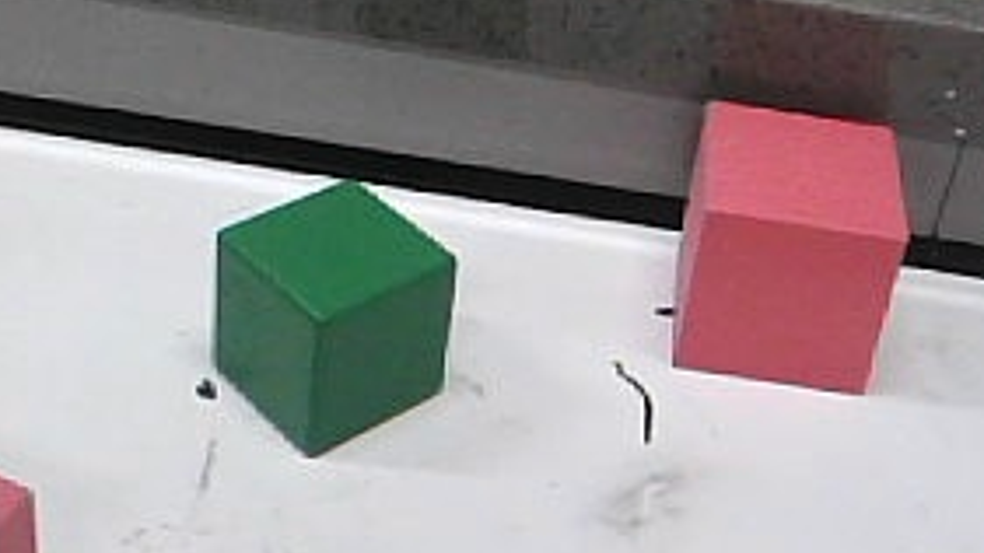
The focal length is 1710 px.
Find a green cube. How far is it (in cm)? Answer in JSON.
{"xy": [334, 313], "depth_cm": 44.5}
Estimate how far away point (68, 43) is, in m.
0.56
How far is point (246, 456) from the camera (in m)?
0.46
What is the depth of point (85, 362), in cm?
48.6
